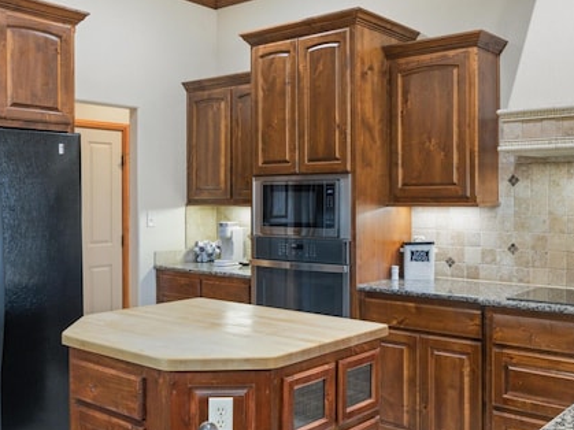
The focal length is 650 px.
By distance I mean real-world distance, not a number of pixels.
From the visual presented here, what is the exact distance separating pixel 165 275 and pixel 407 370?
7.28ft

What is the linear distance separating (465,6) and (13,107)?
2.78 metres

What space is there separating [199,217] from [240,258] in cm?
59

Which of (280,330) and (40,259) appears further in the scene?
(40,259)

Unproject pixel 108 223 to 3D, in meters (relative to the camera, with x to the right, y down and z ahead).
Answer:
(-1.57, 0.08, 5.75)

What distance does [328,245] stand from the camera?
394 cm

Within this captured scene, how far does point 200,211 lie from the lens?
18.2ft

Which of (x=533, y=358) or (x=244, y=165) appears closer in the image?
(x=533, y=358)

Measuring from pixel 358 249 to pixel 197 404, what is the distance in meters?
1.95

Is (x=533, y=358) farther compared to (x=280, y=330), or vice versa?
(x=533, y=358)

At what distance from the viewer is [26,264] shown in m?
3.44

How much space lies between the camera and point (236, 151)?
501 centimetres

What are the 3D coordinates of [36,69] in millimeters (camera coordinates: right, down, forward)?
(-1363, -794, 3547)

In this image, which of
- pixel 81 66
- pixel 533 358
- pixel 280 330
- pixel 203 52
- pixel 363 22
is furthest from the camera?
pixel 203 52

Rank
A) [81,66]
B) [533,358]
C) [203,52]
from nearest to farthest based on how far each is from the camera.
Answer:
[533,358], [81,66], [203,52]

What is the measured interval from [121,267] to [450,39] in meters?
3.56

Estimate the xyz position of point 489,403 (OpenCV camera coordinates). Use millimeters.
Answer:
(1054, 979, 3377)

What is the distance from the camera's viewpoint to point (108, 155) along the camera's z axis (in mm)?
5755

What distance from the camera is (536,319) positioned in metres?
3.19

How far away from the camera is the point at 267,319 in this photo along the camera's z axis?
2690 mm

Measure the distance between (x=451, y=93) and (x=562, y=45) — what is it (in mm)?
686

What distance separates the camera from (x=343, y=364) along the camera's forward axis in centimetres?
236

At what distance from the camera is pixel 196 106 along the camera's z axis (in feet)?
17.4
